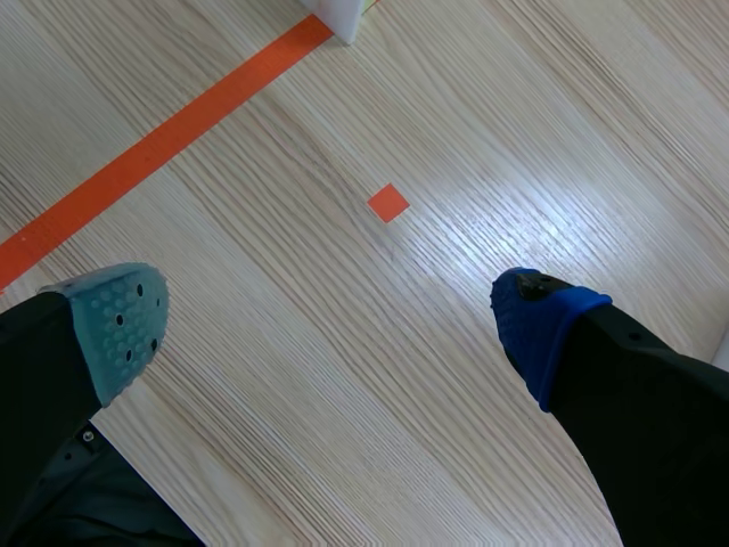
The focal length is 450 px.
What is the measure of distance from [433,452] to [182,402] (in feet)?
0.490

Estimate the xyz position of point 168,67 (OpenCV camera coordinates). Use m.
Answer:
(-0.125, -0.125, 0.271)

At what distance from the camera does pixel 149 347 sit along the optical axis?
0.108 metres

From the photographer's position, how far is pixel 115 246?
25.4 centimetres

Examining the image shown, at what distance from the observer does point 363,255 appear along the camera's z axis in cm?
27.7

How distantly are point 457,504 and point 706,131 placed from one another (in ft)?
1.052

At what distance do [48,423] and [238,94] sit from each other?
24.1 centimetres

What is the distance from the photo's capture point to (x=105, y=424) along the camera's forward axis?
242 millimetres

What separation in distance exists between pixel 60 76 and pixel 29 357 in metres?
0.260

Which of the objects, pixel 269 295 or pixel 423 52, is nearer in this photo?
pixel 269 295

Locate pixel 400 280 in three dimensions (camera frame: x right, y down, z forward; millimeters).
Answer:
(18, 6, 278)

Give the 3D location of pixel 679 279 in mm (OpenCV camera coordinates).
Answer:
(216, 6, 309)

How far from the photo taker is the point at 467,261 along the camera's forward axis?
28.6 centimetres

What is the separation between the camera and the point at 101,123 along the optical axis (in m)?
0.262

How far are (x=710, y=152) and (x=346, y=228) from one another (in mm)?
278

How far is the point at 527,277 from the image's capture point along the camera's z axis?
0.348 ft

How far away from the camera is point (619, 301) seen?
299mm

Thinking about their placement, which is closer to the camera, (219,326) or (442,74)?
(219,326)

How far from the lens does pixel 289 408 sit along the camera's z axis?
25.9cm

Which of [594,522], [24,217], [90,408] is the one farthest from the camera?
[594,522]

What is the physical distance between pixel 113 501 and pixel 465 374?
0.700 feet

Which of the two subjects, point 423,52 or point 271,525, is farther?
point 423,52

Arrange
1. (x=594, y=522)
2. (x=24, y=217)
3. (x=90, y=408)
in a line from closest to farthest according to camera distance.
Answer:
(x=90, y=408)
(x=24, y=217)
(x=594, y=522)
